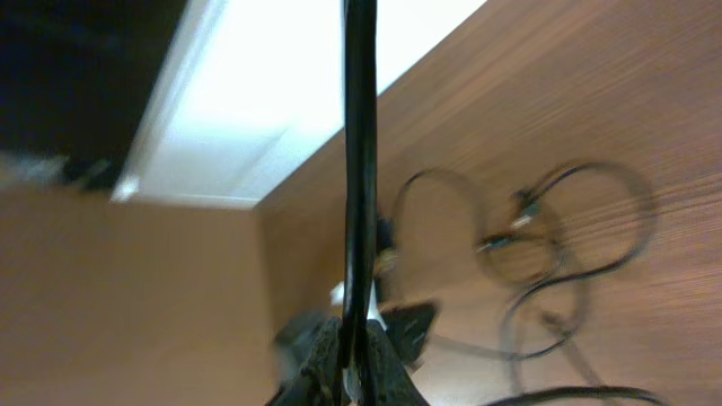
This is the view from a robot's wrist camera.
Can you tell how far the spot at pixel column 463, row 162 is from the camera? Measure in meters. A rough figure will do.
0.62m
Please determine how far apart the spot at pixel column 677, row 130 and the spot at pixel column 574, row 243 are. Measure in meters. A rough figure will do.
0.17m
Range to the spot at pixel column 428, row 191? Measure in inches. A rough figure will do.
27in
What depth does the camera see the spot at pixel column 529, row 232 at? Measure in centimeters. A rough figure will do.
53cm
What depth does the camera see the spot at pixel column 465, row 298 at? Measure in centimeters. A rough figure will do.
60cm
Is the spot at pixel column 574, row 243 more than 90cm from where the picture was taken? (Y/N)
N
